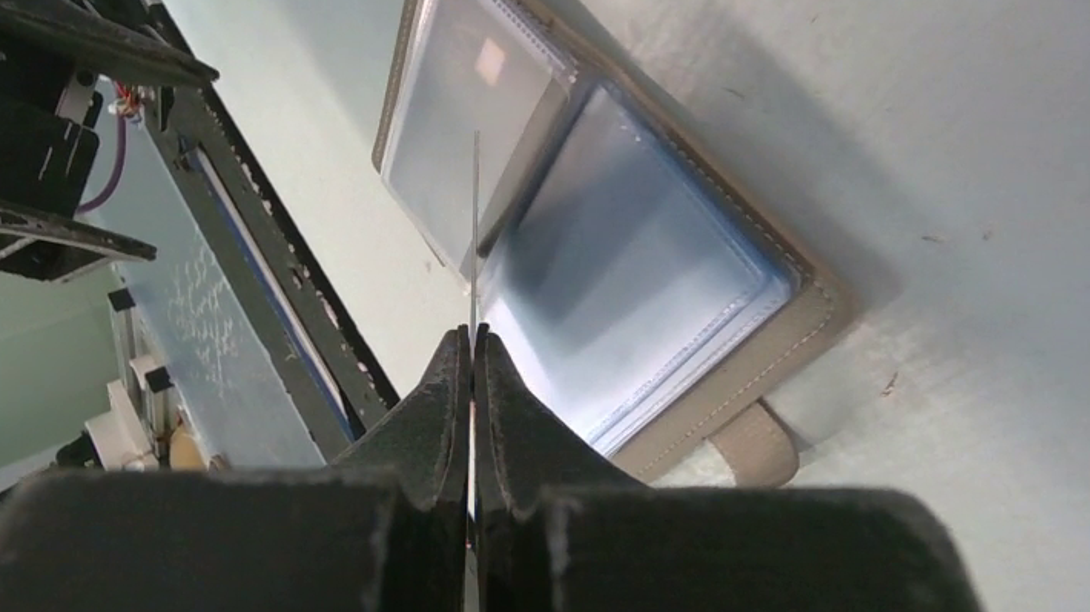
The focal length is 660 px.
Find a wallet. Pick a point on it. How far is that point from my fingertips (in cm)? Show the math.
Where the fingertips would meet: at (472, 343), depth ≈ 14.9 cm
Wallet: at (657, 299), depth ≈ 16.7 cm
Ahead = object depth - fingertip depth = 16.7 - 14.9 = 1.8 cm
Right of the fingertips ≈ 4.7 cm
Down from the fingertips ≈ -0.9 cm
Distance = √(ahead² + right² + down²) = √(1.8² + 4.7² + (-0.9)²) = 5.1 cm
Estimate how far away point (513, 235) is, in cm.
20.4
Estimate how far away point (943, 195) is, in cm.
12.0
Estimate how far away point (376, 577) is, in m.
0.030
